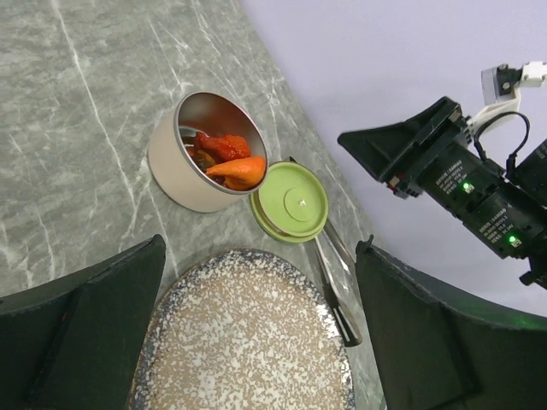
<question>Test item: indicate whether the lid at <289, 204> is located left or right of the gripper. Reply in plain English.</question>
<answer>Easy: right.</answer>
<question>Estimate the left/right move needed to align the gripper with the large speckled grey plate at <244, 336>. Reply in plain English.</question>
<answer>23mm left to line up with the large speckled grey plate.</answer>
